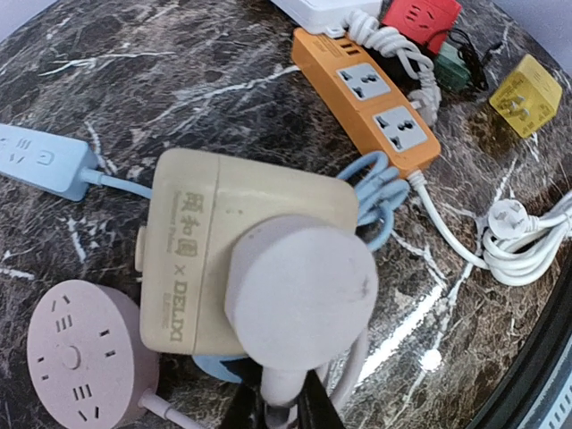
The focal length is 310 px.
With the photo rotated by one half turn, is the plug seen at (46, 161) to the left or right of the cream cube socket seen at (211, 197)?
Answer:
Right.
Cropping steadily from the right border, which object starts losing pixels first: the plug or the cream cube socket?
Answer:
The cream cube socket.
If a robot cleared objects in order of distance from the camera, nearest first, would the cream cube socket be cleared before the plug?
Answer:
Yes.
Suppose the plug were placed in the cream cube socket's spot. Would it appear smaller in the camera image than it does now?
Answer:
No.
